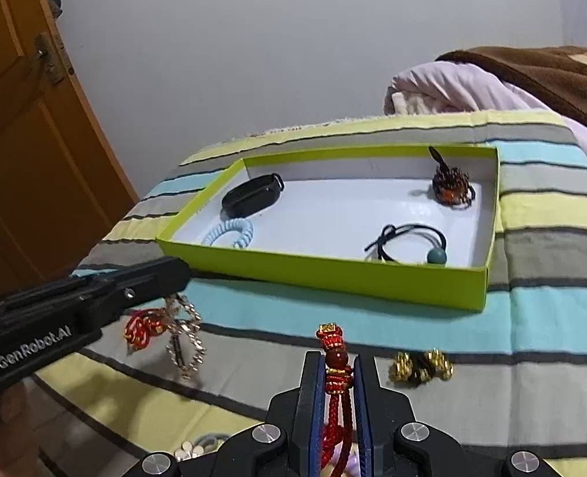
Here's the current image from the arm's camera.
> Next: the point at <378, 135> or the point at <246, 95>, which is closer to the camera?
the point at <378, 135>
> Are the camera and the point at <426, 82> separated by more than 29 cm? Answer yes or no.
yes
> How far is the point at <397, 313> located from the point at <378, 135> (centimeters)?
about 28.0 cm
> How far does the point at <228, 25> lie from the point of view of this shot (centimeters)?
about 114.8 cm
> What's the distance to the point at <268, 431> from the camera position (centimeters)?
about 7.5 cm
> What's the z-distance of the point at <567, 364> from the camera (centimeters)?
about 13.3 cm
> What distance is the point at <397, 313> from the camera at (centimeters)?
about 20.4 cm
